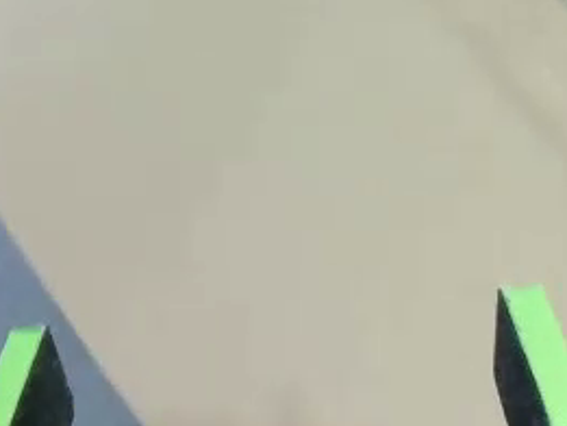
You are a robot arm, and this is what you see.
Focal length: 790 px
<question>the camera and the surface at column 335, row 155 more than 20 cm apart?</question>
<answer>yep</answer>
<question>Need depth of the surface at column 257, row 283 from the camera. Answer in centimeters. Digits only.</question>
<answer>51.5</answer>
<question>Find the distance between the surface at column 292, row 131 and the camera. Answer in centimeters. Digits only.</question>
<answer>53.9</answer>
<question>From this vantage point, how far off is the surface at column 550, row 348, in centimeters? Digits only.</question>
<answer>11.3</answer>
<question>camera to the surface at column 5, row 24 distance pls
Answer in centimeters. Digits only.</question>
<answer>55.4</answer>
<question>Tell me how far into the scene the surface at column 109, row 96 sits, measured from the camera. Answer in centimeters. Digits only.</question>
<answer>54.3</answer>
